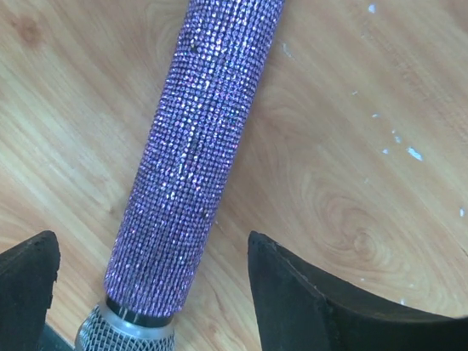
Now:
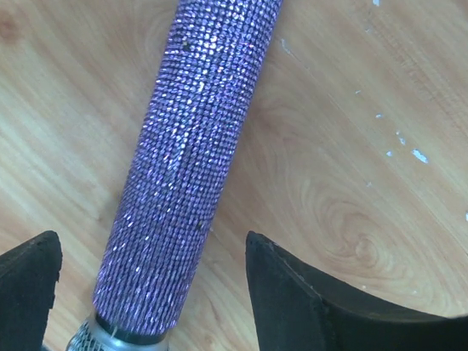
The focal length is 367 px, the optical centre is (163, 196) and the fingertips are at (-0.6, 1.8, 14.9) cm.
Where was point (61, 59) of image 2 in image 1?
[79, 62]
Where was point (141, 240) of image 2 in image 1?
[150, 227]
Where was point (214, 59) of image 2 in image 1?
[218, 60]
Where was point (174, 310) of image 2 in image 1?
[180, 295]
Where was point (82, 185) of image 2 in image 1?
[96, 179]
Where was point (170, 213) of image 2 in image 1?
[176, 201]
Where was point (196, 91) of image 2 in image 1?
[202, 89]
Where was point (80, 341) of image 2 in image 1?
[91, 323]
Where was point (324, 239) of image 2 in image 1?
[324, 232]
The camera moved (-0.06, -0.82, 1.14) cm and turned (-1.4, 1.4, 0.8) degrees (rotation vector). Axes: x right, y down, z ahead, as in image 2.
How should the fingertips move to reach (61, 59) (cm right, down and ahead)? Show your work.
Same point in image 1: (79, 62)
Lens distortion: small
Corrected for the turn = (79, 62) rotated by (1.4, -1.4, -0.8) degrees = (67, 52)
Parallax in y = 52 - 59 = -7 px, too small to triangulate
Depth by eye ≈ 16.8 cm
Right of the camera = (x - centre x) · depth / focal length = (61 - 163) · 16.8 / 367 = -4.7 cm
Down from the camera = (y - centre y) · depth / focal length = (59 - 196) · 16.8 / 367 = -6.3 cm
From the fingertips = (right, down, depth) - fingertips = (-4.7, -6.3, 16.8) - (-0.6, 1.8, 14.9) = (-4.1, -8.1, 1.9) cm
Between the fingers? no
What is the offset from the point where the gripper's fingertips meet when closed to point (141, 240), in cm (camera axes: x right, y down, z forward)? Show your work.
Same point in image 1: (150, 227)
Lens distortion: small
Corrected for the turn = (150, 227) rotated by (1.4, -1.4, -0.8) degrees = (141, 218)
Parallax in y = 218 - 240 = -22 px
Pixels from centre = 218 - 196 = 22 px
Depth = (focal length · move down - pixels from centre · move ahead) / parallax = (367 · (-0.82) - 22 · 1.14) / (-22) = (-300.94 - 25.08) / (-22) = -326.02 / (-22) = 14.8 cm
Right of the camera = (x - centre x) · depth / focal length = (141 - 163) · 14.8 / 367 = -0.9 cm
Down from the camera = (y - centre y) · depth / focal length = (240 - 196) · 14.8 / 367 = 1.8 cm
From the fingertips = (right, down, depth) - fingertips = (-0.9, 1.8, 14.8) - (-0.6, 1.8, 14.9) = (-0.3, 0.0, -0.1) cm
Between the fingers? yes
